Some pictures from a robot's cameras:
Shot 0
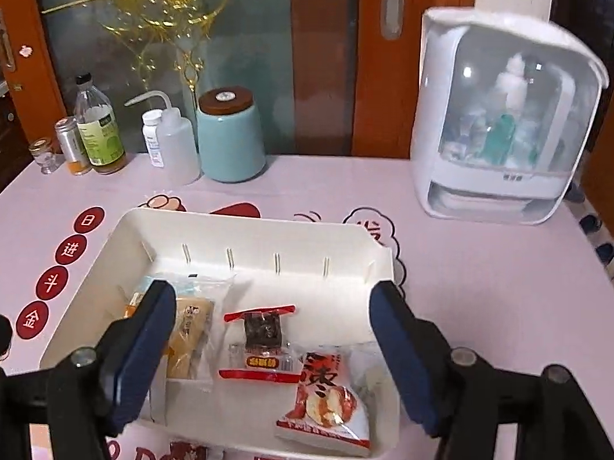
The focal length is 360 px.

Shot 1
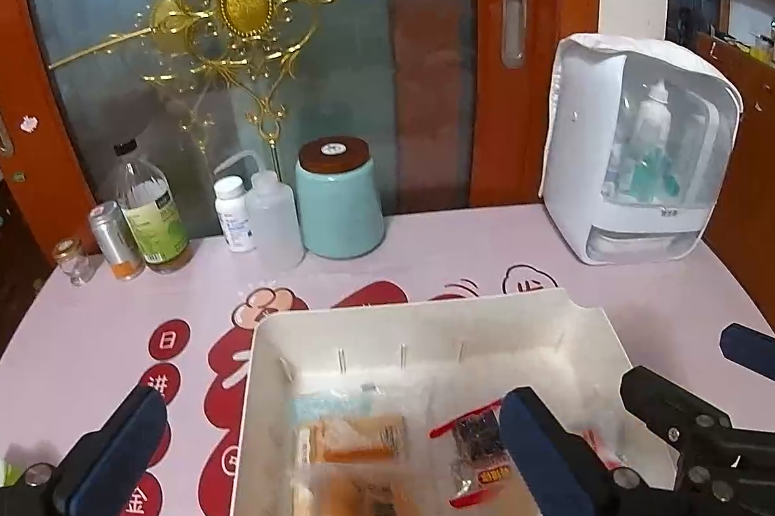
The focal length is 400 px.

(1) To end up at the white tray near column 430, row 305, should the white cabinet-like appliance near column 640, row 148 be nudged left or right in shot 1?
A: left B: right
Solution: A
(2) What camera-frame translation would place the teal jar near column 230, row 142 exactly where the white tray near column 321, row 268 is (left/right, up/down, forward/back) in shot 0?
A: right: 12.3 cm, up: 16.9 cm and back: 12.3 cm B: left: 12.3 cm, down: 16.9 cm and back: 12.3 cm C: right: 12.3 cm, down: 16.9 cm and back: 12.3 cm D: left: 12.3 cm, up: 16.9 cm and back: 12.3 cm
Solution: C
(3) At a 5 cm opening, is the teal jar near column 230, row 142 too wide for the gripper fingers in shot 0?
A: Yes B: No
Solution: A
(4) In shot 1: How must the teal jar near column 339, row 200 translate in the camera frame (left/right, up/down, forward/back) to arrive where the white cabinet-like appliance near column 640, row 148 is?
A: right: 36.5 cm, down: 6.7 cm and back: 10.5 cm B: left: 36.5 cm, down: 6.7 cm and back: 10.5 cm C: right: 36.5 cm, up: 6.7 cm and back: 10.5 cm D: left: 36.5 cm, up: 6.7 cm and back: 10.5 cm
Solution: C
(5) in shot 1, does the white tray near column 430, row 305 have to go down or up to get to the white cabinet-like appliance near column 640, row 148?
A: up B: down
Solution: A
